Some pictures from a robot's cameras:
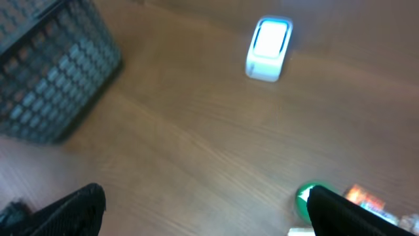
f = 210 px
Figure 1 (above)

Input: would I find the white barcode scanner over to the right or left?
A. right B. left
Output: A
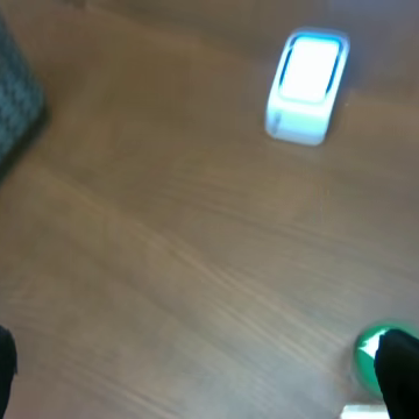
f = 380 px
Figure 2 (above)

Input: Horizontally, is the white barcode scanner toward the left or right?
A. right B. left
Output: A
